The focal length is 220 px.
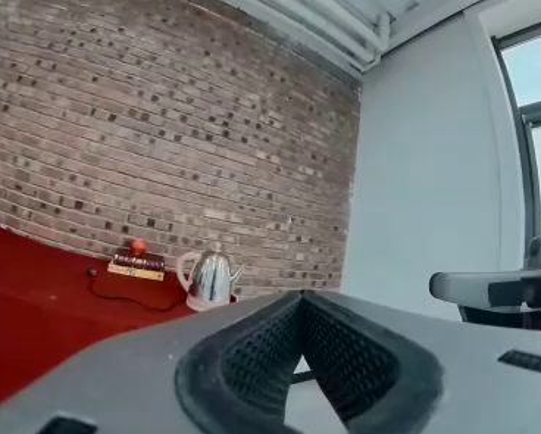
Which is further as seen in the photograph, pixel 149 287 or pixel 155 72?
pixel 155 72

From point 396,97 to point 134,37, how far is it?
182.8 cm

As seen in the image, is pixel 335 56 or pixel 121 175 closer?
pixel 121 175

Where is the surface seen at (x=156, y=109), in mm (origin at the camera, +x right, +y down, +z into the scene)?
(-626, -555, 1050)

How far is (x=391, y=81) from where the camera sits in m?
1.416

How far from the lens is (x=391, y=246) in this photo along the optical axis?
1.283 m

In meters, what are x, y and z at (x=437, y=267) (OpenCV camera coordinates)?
(0.875, 0.295, 0.995)

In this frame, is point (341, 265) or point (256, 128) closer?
point (256, 128)

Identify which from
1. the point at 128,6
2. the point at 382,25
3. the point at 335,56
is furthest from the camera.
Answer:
the point at 335,56

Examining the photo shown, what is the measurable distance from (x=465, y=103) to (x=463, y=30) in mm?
627

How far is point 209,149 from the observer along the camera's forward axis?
119.0 cm

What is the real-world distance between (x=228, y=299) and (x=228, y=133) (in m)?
0.897

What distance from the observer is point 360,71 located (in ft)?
5.548

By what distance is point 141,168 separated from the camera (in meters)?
1.046

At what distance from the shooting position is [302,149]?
144.7 cm

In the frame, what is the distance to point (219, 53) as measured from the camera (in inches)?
46.05

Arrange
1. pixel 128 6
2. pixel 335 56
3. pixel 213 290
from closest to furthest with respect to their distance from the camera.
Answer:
pixel 213 290 → pixel 128 6 → pixel 335 56

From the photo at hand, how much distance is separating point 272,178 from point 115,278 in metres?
0.974

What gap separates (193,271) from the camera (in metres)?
0.799

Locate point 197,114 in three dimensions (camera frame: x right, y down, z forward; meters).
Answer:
(-0.423, -0.569, 1.148)

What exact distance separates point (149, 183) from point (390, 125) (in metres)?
1.623

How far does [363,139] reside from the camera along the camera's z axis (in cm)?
162.9

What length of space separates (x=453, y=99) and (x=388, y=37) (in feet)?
2.477
